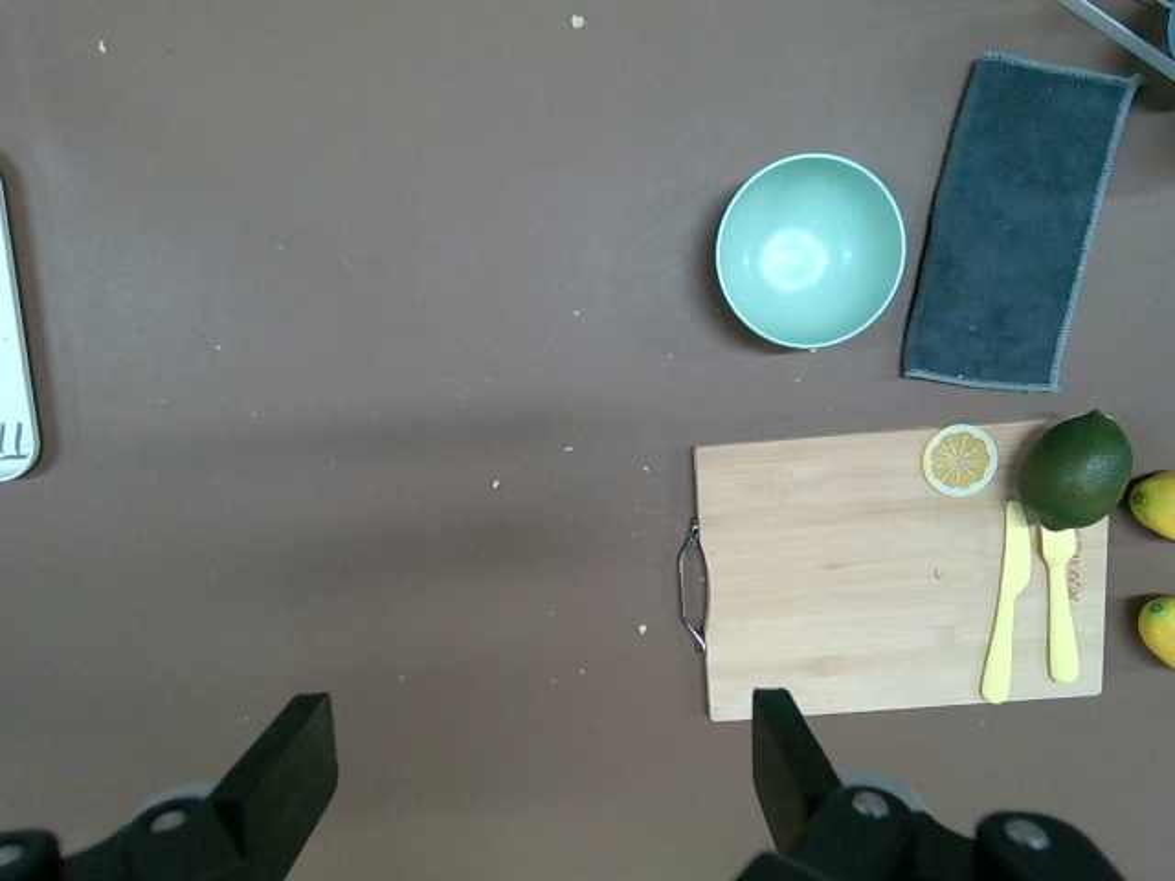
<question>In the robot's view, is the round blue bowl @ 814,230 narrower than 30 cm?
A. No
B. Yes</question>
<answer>B</answer>
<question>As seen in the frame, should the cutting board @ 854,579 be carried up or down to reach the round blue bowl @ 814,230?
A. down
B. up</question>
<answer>B</answer>
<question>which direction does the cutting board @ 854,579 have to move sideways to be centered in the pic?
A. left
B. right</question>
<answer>A</answer>
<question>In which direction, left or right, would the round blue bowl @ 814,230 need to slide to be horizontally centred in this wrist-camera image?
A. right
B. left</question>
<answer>B</answer>
